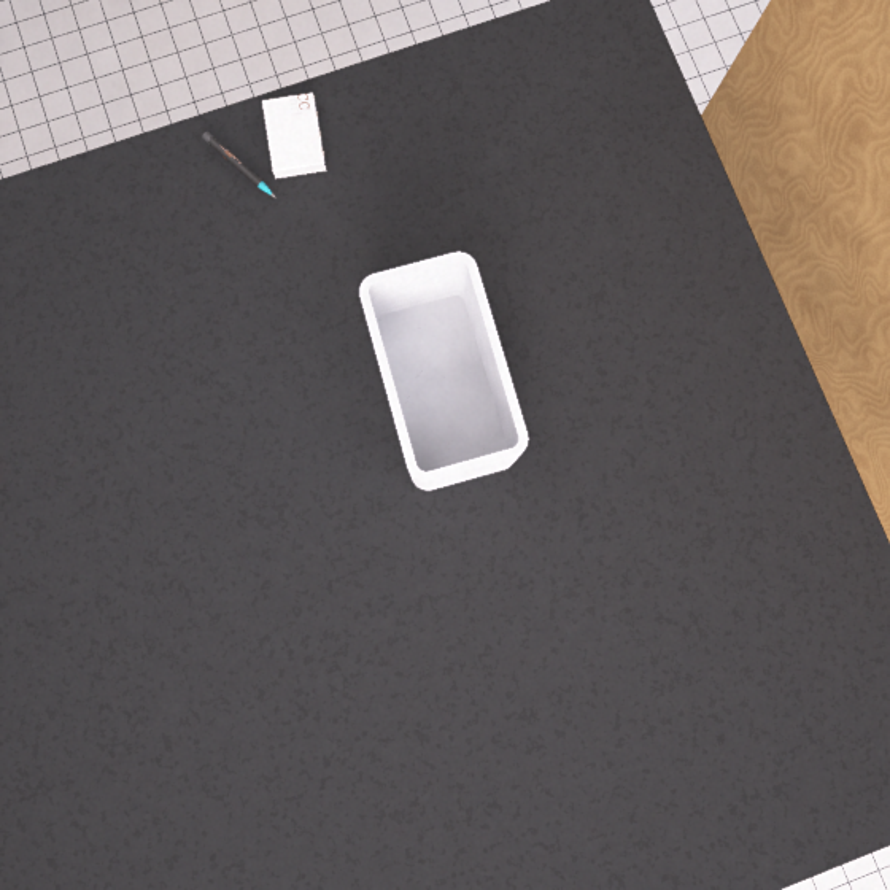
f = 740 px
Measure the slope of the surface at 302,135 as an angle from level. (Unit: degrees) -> 0°
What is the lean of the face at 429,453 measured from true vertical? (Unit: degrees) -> 90°
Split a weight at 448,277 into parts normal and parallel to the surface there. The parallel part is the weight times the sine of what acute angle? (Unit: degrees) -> 90°
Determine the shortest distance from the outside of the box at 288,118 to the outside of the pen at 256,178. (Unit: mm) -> 11 millimetres
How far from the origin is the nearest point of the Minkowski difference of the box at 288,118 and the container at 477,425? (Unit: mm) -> 138 millimetres
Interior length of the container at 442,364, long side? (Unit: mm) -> 149 millimetres
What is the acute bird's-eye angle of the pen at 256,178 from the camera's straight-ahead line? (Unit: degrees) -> 51°
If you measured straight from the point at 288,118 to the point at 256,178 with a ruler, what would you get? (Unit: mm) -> 60 millimetres
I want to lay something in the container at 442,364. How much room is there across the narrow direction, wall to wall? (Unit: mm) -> 78 millimetres
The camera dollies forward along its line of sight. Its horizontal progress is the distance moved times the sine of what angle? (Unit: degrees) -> 8°
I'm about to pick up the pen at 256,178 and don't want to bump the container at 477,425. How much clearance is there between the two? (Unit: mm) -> 137 millimetres
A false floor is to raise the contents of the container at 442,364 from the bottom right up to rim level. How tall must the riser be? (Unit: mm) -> 78 millimetres
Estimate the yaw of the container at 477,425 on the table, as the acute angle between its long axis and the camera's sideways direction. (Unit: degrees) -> 74°
